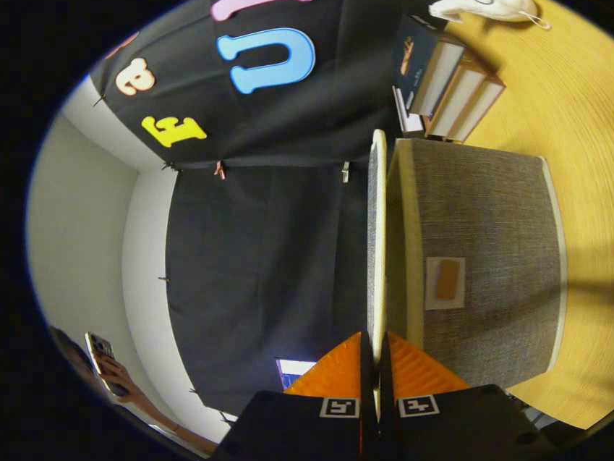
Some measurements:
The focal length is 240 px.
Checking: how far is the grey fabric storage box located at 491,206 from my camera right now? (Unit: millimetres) The grey fabric storage box located at 491,206 sits about 142 mm away.
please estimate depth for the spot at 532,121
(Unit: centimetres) I'd estimate 15.4 cm.
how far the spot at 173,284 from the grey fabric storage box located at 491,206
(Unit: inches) About 63.5 in, straight-line.
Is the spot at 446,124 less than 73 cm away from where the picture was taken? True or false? True
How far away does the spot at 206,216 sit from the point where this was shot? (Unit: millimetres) Roughly 1348 mm.
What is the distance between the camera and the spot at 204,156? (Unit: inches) Approximately 50.5 in.
